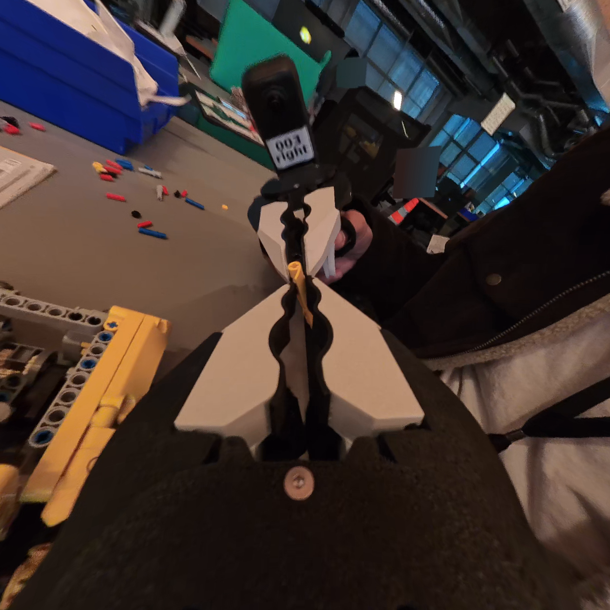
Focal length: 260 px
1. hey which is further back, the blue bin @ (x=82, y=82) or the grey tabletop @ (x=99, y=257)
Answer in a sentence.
It's the blue bin.
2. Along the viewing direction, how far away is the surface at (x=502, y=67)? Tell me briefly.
410.7cm or so.
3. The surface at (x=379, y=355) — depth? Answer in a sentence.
The depth is 8.4cm.
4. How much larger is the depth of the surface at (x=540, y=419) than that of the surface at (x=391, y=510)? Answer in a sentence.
Depth difference is 17.3cm.
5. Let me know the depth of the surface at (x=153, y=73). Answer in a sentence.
I'd say 41.9cm.
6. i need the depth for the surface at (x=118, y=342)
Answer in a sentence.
That's 12.8cm.
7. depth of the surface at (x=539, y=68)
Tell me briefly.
Estimated at 377.9cm.
